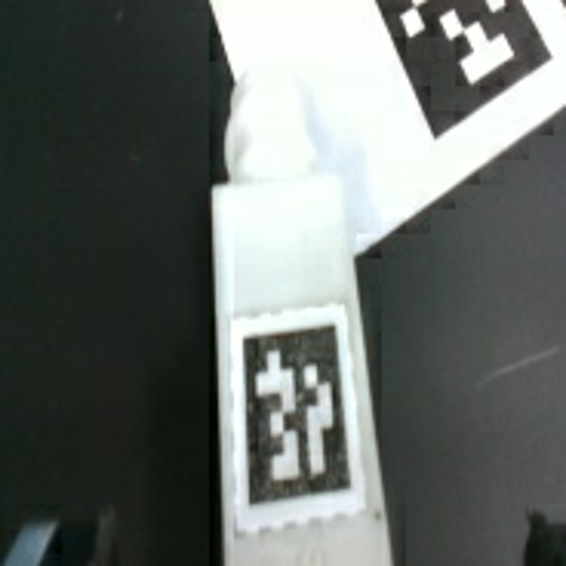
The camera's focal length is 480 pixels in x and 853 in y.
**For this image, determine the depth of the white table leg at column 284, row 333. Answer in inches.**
3.9

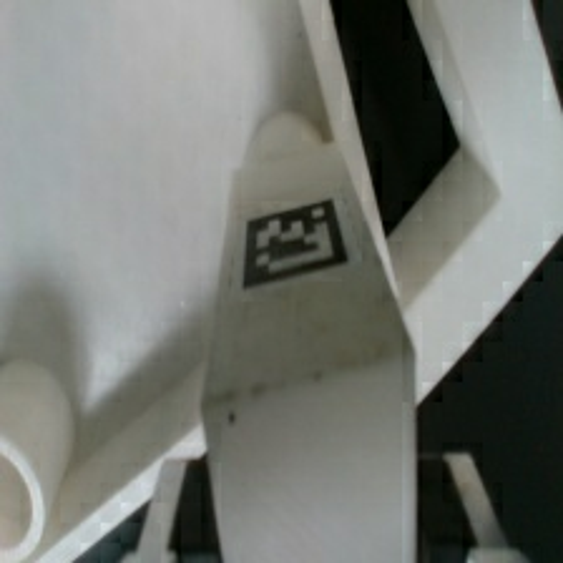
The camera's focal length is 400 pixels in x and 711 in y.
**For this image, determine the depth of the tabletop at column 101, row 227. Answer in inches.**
5.7

